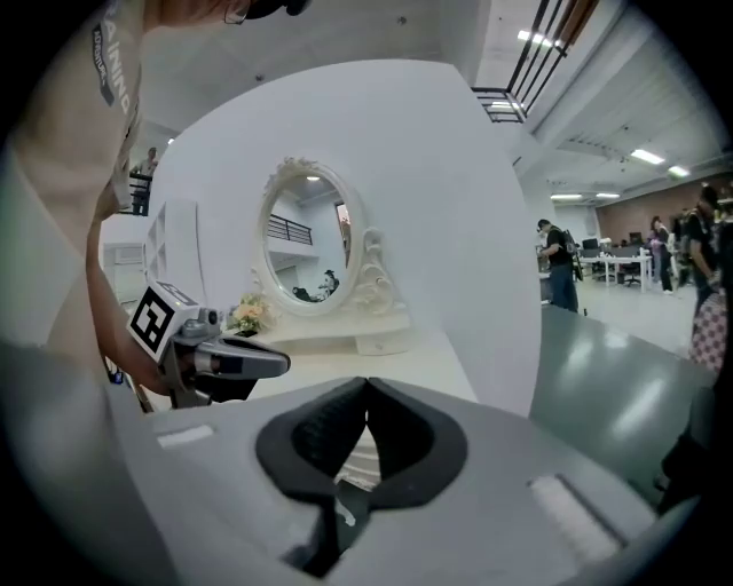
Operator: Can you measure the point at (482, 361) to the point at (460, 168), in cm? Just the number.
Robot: 75.4
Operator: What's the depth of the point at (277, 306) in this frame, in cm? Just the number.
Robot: 75.0
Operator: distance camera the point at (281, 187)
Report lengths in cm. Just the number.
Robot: 70.5
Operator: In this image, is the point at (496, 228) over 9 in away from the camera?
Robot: Yes
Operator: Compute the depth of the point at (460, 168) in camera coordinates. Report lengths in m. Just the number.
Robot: 0.529
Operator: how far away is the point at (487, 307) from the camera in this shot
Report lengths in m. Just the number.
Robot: 0.563
